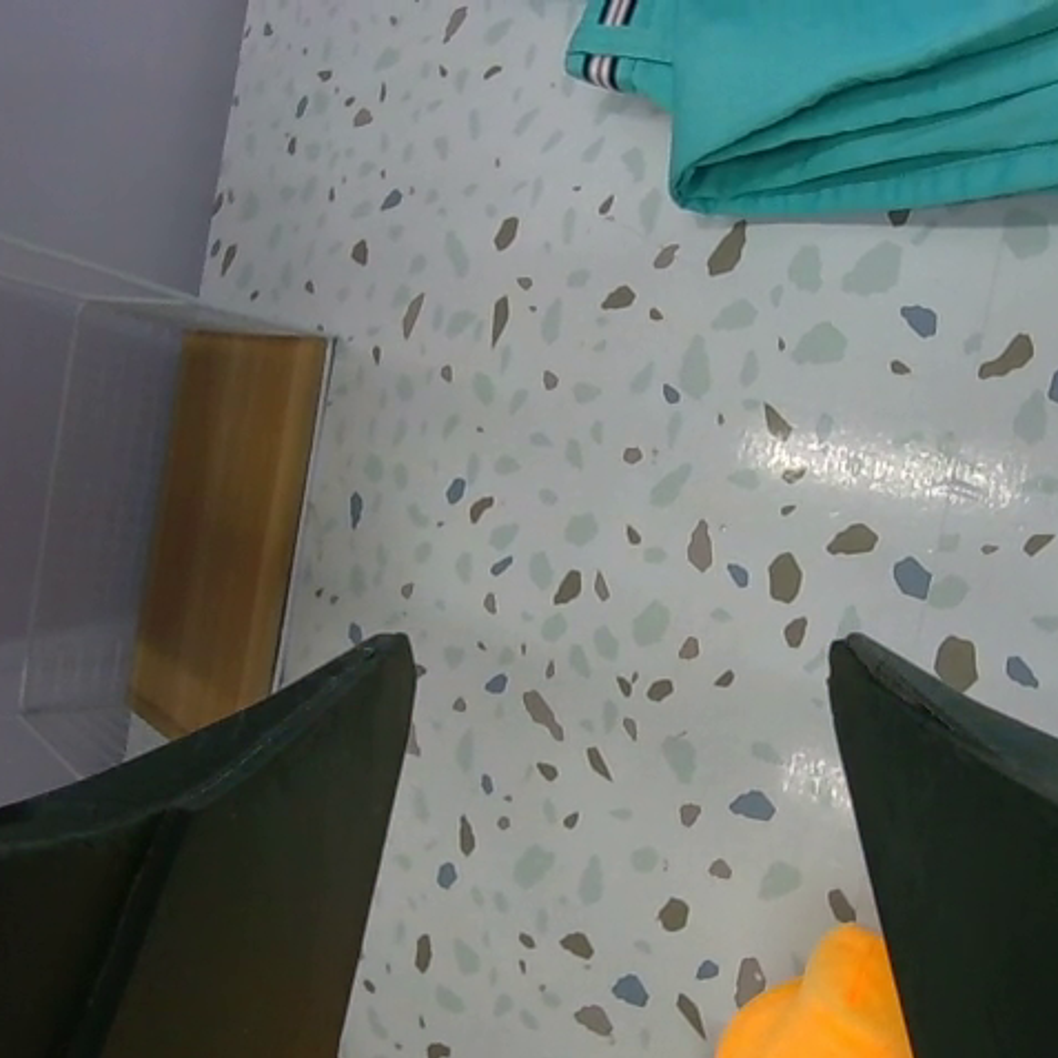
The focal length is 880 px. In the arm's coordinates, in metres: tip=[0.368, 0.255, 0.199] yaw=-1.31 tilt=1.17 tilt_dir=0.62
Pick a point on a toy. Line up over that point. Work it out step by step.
Toy: pixel (837, 1014)
Where the gripper would land: (971, 669)
Gap right in the image: about -0.019 m
Gap up in the image: about -0.093 m
Image right, in the arm's axes = (cos(yaw), sin(yaw)) = (cos(-1.31), sin(-1.31)) = (0.258, -0.966)
Image up, in the arm's axes = (-sin(yaw), cos(yaw)) = (0.966, 0.258)
Move = gap right * image right + gap up * image up = -0.019 * (0.258, -0.966) + (-0.093) * (0.966, 0.258) = (-0.095, -0.006) m
Target = tip + move = (0.368, 0.255) + (-0.095, -0.006) = (0.273, 0.249) m
Length of the move = sqrt((-0.095)^2 + (-0.006)^2) = 0.095 m
Lined up before moving (within 0.02 m)? 0.095 >= 0.02, so no
